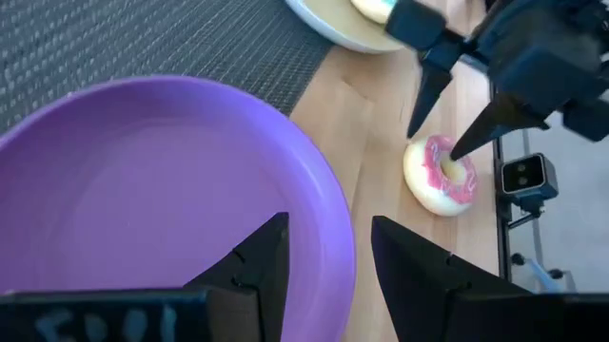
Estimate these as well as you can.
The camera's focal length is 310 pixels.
The purple plate at <143, 190> lies ahead of the gripper tips, along the gripper axis, by 2.7 inches.
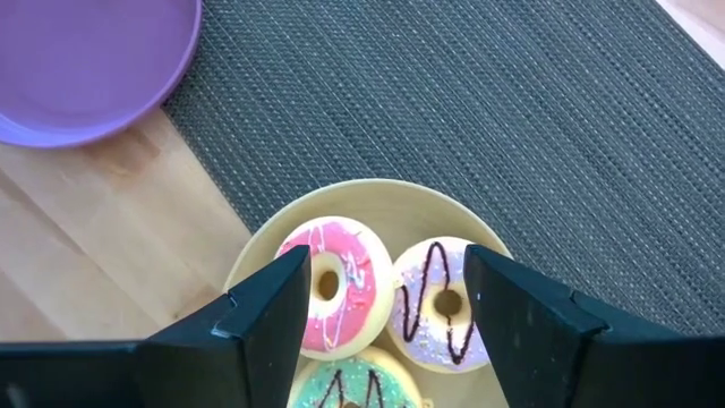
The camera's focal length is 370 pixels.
The cream plate at <374, 198> lies ahead of the gripper tips, along the gripper axis, by 5.3 inches.
